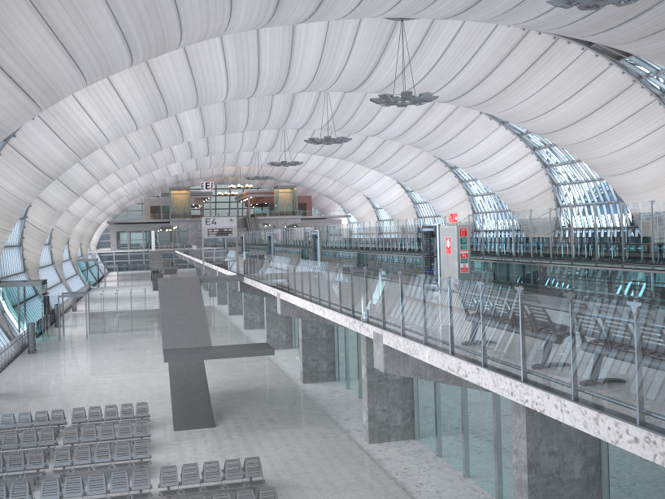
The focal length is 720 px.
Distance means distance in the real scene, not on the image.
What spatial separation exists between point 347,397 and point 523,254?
1238 cm

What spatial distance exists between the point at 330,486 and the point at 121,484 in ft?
17.7

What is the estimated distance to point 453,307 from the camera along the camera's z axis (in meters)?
9.77

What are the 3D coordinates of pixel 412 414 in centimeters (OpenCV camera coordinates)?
(261, 539, 2365)

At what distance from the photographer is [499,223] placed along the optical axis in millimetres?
21497

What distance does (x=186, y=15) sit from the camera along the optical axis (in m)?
27.1

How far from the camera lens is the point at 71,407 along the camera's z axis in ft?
95.3

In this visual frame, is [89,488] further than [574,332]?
Yes

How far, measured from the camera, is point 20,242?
59.6m

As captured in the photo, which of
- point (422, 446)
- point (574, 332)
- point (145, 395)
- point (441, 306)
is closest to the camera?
point (574, 332)

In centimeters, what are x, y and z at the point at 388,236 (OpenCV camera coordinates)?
(242, -59, 3135)

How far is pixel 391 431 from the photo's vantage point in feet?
77.0

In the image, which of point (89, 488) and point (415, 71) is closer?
point (89, 488)

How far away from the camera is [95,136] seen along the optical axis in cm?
4389

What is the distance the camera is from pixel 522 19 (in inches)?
1387

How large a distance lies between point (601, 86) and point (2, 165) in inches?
1501

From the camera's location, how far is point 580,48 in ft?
150

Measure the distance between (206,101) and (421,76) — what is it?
1450 centimetres

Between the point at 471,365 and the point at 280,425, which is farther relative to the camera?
the point at 280,425

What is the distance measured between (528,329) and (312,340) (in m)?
25.5

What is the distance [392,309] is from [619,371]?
6015 mm

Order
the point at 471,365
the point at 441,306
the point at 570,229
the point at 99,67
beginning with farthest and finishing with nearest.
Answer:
the point at 99,67 → the point at 570,229 → the point at 441,306 → the point at 471,365

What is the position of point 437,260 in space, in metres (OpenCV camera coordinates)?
(2.82, 0.29, 19.36)
